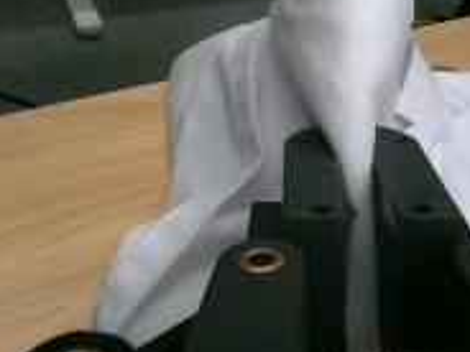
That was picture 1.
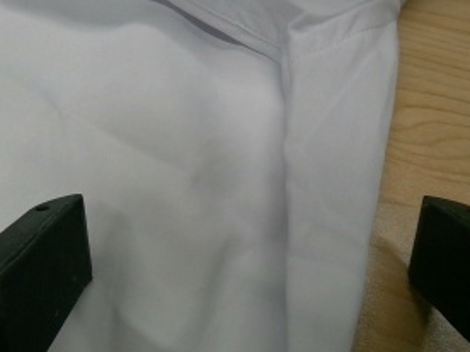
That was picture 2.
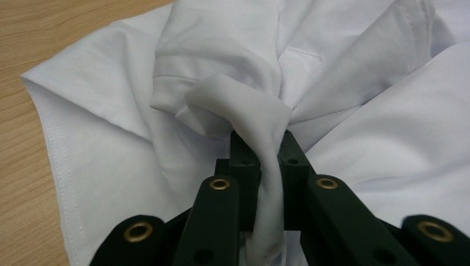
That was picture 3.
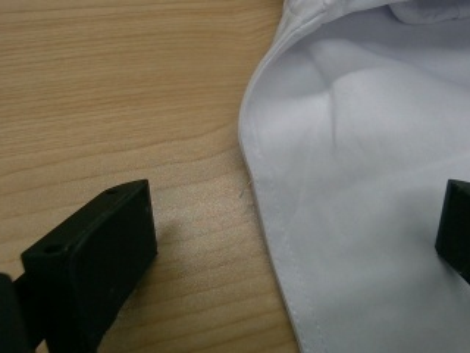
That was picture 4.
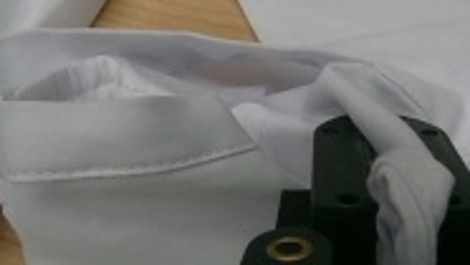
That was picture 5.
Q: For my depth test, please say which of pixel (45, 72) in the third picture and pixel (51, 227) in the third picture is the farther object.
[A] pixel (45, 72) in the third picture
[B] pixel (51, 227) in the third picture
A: A
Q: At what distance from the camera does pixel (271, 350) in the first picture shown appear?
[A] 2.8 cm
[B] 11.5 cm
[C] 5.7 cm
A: C
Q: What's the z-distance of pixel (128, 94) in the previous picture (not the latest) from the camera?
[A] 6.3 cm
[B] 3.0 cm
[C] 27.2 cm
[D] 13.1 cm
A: D
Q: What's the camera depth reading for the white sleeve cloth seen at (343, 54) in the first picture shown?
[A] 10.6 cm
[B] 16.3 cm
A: A
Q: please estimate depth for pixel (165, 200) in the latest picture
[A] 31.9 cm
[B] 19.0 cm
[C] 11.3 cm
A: C
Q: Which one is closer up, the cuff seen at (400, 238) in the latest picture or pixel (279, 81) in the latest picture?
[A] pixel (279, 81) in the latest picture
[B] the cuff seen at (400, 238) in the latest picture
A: B
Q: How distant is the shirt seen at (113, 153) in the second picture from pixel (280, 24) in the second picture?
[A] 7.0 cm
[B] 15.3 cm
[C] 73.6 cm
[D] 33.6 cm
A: A
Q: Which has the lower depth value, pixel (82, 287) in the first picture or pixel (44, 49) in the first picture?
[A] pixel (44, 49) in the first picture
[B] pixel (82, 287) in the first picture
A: B
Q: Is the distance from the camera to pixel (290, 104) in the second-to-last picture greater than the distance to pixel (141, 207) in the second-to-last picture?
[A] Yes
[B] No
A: A
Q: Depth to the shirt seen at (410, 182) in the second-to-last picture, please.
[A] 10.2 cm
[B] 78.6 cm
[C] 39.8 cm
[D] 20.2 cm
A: A
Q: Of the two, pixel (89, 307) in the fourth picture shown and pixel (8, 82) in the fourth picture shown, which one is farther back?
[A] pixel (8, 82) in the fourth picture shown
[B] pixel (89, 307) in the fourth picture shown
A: A
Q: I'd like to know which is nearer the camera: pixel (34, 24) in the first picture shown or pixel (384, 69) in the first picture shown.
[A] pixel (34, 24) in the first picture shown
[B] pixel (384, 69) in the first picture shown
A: B
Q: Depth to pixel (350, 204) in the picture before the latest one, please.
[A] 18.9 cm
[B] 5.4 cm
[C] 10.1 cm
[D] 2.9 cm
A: C
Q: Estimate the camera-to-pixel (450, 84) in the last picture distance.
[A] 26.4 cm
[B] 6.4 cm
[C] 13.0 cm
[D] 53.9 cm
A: C
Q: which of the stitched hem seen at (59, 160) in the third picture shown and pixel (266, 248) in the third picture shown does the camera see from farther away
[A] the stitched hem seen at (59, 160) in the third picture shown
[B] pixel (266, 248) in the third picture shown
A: A
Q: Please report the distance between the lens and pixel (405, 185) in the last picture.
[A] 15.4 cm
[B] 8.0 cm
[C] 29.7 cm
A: B
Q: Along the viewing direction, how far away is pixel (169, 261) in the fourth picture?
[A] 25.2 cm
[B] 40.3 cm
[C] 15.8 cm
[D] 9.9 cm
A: D
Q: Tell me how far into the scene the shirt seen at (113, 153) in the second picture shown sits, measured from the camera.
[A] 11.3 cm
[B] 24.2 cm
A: A
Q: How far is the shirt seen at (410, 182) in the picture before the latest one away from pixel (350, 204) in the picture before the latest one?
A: 2.2 cm
